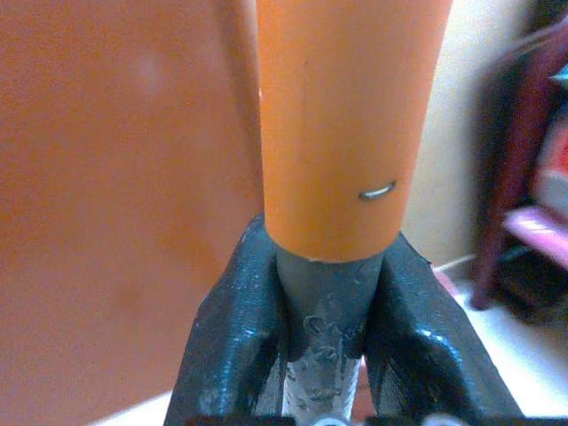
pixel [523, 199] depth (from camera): 29.7 inches
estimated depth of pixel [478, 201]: 32.7 inches
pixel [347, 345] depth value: 2.9 inches
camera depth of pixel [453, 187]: 32.7 inches
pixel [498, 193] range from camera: 30.3 inches
